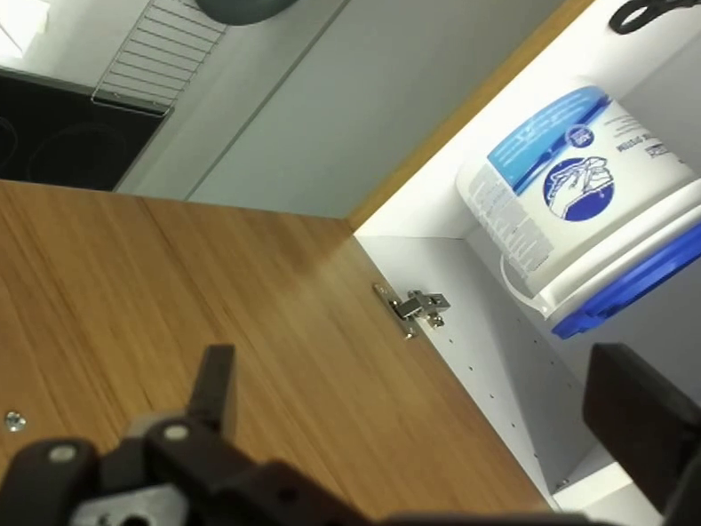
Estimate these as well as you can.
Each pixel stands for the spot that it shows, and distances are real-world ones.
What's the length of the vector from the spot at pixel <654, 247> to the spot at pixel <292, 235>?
Roughly 29.7 cm
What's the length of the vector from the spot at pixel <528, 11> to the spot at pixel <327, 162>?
Roughly 36.0 cm
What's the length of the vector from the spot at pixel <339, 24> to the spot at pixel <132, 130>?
Roughly 40.9 cm
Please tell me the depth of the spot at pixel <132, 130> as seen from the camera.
Roughly 114.7 cm
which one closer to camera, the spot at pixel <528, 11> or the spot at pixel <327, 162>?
The spot at pixel <528, 11>
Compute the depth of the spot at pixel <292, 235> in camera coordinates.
Roughly 53.9 cm
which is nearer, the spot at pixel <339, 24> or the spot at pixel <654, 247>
The spot at pixel <654, 247>
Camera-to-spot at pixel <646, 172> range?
Roughly 58.6 cm
